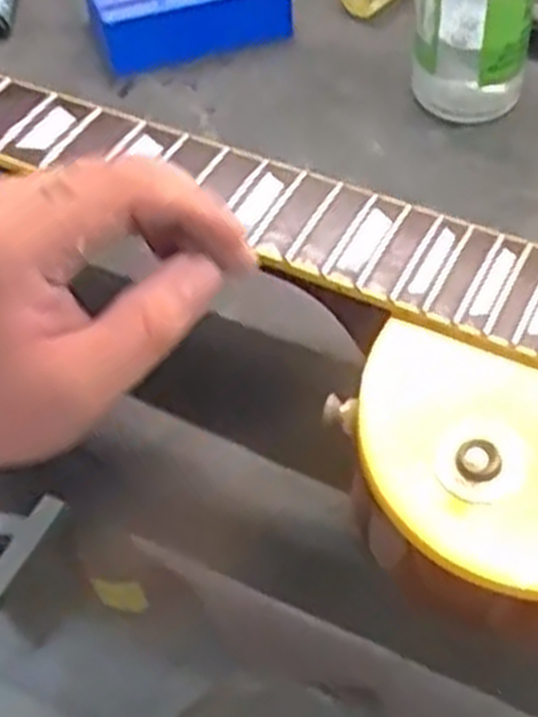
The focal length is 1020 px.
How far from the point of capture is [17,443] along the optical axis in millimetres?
361

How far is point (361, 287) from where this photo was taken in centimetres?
40.6

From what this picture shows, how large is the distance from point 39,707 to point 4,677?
5.2cm

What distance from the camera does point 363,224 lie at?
16.74 inches

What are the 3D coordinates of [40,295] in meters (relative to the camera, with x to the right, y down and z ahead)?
(-0.073, -0.020, 0.339)

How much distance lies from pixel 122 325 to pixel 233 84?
28.9 centimetres

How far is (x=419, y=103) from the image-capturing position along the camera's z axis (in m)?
0.59

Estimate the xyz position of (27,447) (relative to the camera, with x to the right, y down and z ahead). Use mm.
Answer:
(-83, 31, 363)

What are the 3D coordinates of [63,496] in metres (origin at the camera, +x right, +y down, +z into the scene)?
(-0.197, 0.134, 1.013)

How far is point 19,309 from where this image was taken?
1.109ft

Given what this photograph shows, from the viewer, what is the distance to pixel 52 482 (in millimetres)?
1008

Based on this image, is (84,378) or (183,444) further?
(183,444)

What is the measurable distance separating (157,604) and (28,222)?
864mm

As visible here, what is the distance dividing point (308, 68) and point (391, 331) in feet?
0.87

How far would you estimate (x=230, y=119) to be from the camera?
0.59m

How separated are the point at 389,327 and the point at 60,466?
0.66 m

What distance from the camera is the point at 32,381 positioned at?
13.73 inches

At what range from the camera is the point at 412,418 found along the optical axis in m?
0.38

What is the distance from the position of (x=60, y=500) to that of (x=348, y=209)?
664 mm
